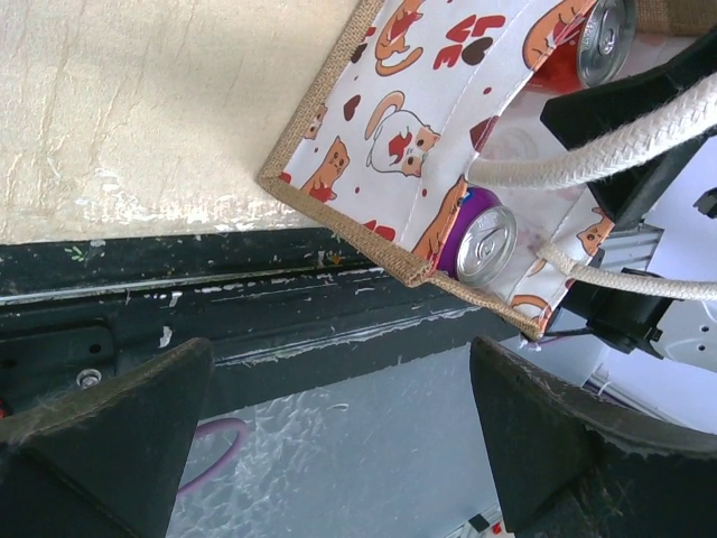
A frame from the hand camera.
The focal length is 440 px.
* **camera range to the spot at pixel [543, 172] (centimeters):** 12.5
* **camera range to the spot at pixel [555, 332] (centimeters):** 60.8
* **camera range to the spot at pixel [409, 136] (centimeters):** 20.6
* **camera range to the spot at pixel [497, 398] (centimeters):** 11.9
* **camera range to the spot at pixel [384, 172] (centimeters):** 21.3
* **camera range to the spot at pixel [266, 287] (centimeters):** 31.8
